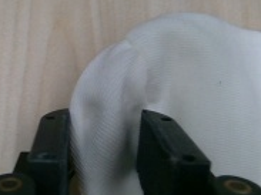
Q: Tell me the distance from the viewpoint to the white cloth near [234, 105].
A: 0.14 m
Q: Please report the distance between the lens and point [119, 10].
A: 0.13 m
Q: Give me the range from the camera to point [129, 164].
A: 0.10 m
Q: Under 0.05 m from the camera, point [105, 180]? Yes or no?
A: no
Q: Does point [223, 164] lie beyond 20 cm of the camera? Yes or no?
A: no
